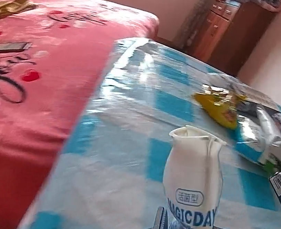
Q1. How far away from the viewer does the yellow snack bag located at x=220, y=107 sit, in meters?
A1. 0.298

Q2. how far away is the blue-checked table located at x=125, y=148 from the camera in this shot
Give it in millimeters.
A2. 198

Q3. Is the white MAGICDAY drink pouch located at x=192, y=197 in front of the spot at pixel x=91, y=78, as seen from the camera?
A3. Yes

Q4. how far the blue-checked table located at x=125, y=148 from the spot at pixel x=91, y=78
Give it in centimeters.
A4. 33.0

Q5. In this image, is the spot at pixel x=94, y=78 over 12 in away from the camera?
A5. Yes

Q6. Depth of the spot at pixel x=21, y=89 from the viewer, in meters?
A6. 0.392

